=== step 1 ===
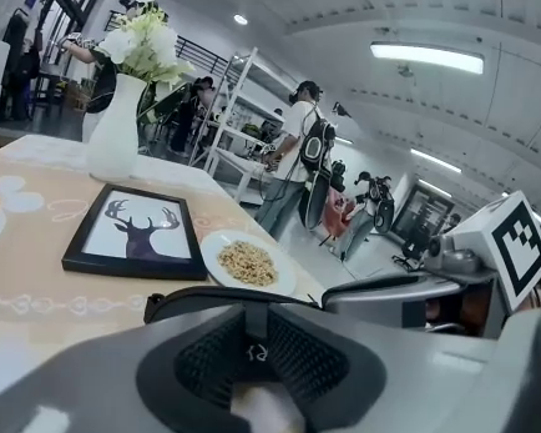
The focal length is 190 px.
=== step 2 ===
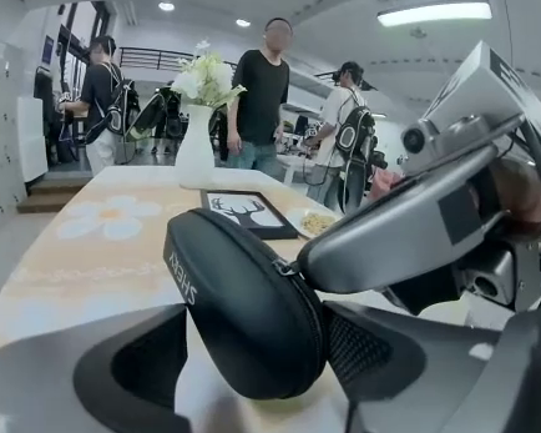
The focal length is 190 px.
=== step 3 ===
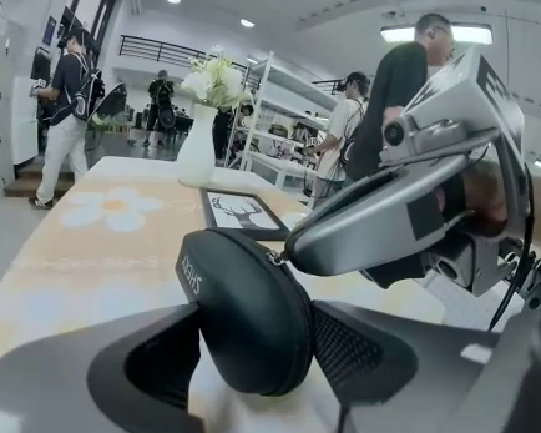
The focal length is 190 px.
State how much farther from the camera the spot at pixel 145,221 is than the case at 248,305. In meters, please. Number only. 0.17
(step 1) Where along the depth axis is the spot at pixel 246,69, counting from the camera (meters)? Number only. 1.78
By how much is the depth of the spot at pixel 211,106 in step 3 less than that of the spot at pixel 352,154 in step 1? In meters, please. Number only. 4.41
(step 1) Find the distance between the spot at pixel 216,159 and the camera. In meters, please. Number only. 2.09
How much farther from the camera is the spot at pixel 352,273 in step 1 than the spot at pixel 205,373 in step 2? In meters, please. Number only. 2.51
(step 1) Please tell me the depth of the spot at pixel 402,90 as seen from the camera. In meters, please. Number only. 2.44
